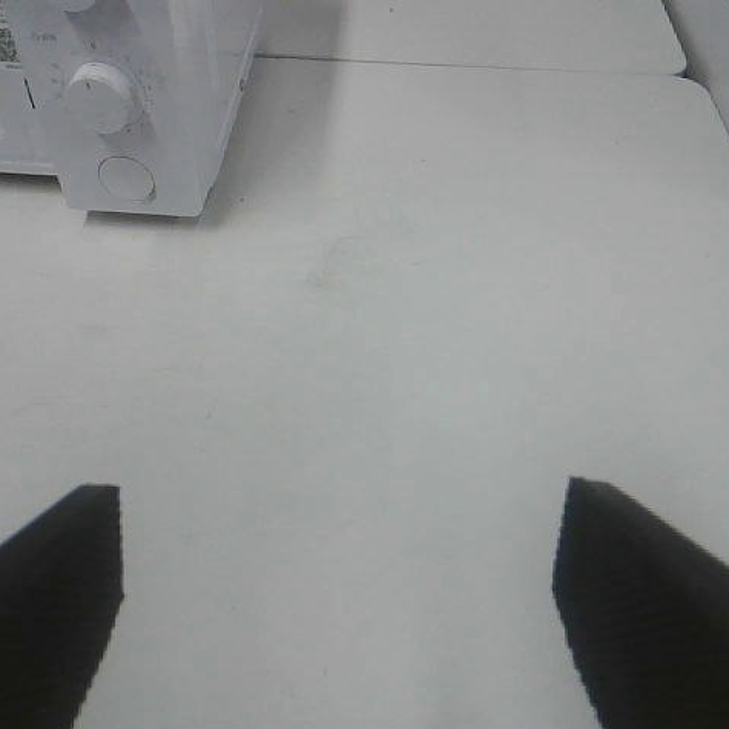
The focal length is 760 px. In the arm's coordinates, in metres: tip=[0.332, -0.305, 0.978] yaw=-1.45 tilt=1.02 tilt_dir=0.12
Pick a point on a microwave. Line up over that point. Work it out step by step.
Microwave: pixel (157, 92)
Going straight down, the gripper lands: below the picture
Error right in the picture ~ -0.100 m
Error up in the picture ~ 0.344 m
Picture right, in the arm's axes = (cos(yaw), sin(yaw)) = (cos(-1.45), sin(-1.45)) = (0.121, -0.993)
Picture up, in the arm's axes = (-sin(yaw), cos(yaw)) = (0.993, 0.121)
Move = error right * picture right + error up * picture up = -0.100 * (0.121, -0.993) + 0.344 * (0.993, 0.121) = (0.329, 0.141) m
New position = tip + move = (0.332, -0.305) + (0.329, 0.141) = (0.661, -0.164) m
Length of the move = sqrt(0.329**2 + 0.141**2) = 0.358 m
Lined up to begin with (within 0.02 m)? 0.358 >= 0.02, so no
